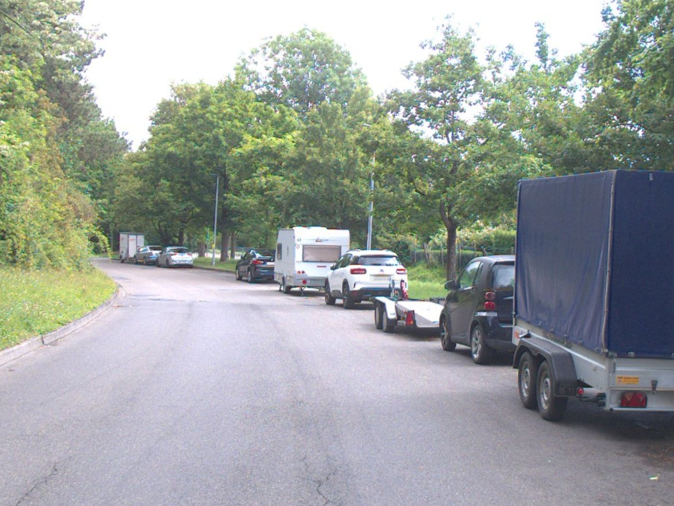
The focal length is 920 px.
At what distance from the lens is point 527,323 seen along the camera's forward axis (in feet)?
34.9

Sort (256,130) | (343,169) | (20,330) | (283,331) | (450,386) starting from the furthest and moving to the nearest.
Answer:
(256,130)
(343,169)
(283,331)
(20,330)
(450,386)

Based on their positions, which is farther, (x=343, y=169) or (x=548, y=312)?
(x=343, y=169)

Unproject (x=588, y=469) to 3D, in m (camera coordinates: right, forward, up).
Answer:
(1.93, 7.02, -1.58)

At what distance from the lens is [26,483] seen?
6435mm

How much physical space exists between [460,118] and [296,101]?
4004 centimetres

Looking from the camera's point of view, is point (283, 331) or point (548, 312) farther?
point (283, 331)

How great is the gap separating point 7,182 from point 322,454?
17.5m

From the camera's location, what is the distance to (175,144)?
213 feet

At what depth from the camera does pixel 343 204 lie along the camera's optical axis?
46290 millimetres

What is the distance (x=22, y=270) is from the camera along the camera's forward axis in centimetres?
2582

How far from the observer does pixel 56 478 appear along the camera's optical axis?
6557mm

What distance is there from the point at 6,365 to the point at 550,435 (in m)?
8.06

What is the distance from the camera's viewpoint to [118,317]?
898 inches

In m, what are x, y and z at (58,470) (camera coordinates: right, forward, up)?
(-2.03, 6.76, -1.51)

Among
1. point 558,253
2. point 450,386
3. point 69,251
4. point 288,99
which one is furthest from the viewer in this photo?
point 288,99

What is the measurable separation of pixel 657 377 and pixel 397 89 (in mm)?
21561

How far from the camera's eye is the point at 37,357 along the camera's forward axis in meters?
14.2

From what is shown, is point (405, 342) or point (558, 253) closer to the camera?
point (558, 253)

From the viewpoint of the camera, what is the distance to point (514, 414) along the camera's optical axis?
923 cm

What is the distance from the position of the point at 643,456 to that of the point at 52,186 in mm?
23735

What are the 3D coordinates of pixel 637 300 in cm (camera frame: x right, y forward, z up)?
(258, 789, -39)

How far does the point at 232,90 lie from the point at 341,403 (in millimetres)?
60353
